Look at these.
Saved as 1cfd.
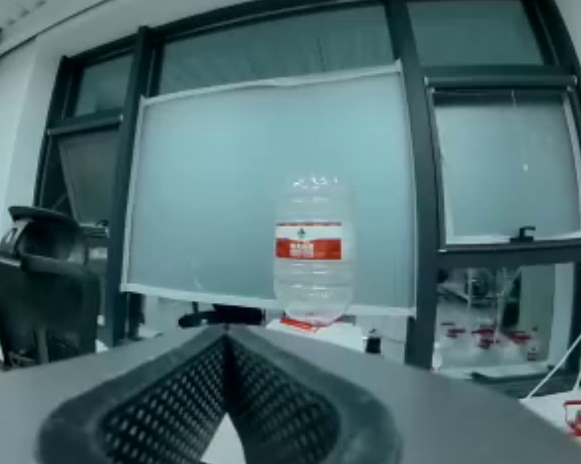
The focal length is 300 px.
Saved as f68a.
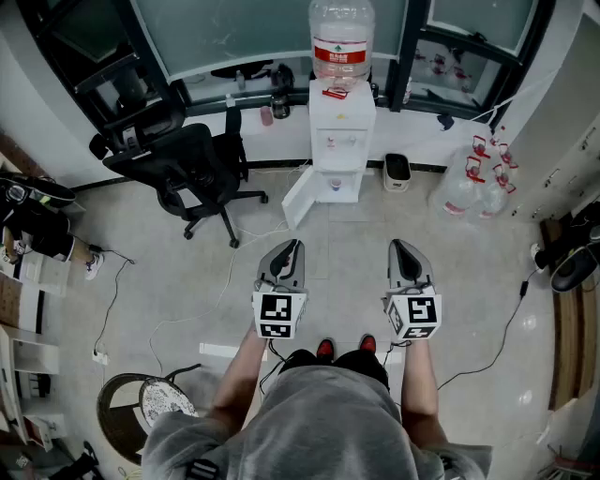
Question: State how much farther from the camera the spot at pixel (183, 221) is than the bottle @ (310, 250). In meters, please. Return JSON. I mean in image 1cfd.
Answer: {"answer_m": 0.77}

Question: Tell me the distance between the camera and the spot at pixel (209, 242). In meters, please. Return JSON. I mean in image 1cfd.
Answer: {"answer_m": 1.54}

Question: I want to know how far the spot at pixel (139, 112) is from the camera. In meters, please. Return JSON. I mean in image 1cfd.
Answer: {"answer_m": 1.60}

